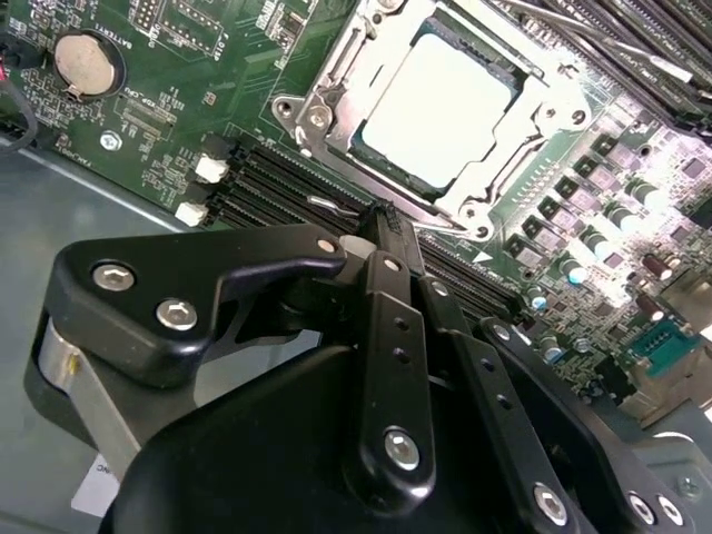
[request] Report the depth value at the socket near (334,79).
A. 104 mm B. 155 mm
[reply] B
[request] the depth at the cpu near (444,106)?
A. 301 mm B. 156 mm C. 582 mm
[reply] B
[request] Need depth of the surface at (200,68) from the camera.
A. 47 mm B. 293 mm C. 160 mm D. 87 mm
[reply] C
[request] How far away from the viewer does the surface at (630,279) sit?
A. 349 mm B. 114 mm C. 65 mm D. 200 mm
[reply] D
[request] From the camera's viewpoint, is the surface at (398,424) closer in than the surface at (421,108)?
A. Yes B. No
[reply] A
